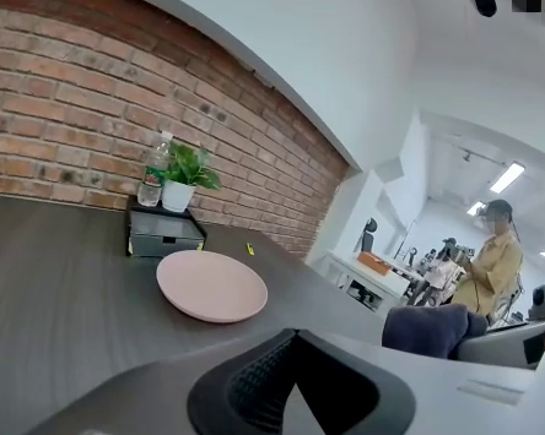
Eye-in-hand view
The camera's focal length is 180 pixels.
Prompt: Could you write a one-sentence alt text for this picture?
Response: A gripper reaches over a dark table with a pink plate, a plant and a bottle beside a brick wall, while people stand in a bright room behind.

Prompt: How far into the scene is the spot at pixel <420, 242>, counting from the camera? Use feet. No need to be exact.
Response: 13 ft.

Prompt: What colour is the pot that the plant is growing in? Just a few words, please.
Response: White

Prompt: What's the spatial distance between the spot at pixel <362, 275> and the dark box at <161, 232>? Use feet. No need to be exact.
Response: 4 ft.

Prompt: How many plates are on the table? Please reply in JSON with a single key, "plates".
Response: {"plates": 1}

